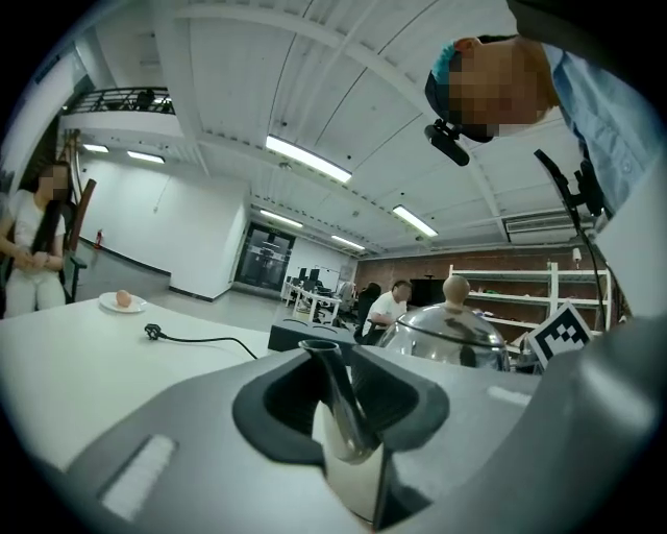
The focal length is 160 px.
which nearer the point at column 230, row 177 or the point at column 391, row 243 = the point at column 230, row 177
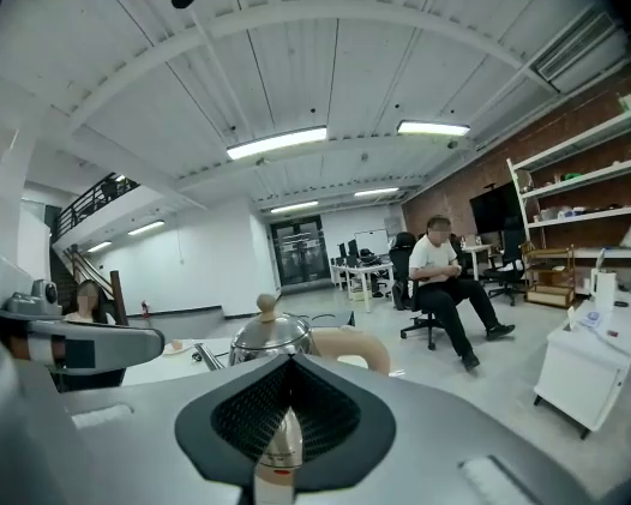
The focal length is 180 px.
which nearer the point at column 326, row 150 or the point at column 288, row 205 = the point at column 326, row 150
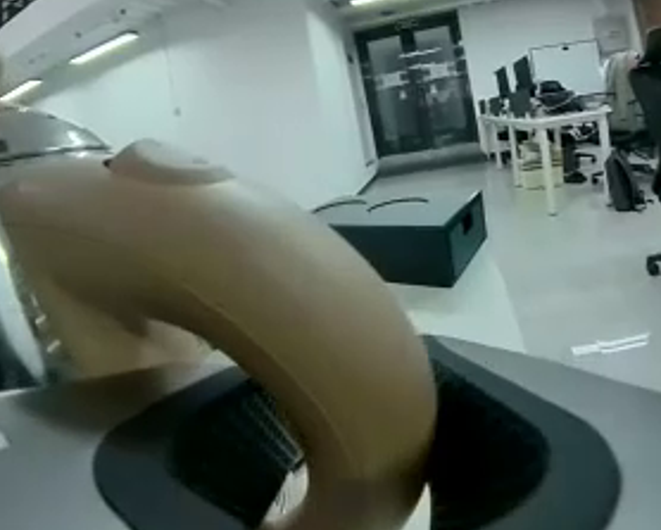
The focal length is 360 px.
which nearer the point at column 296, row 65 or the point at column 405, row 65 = the point at column 296, row 65
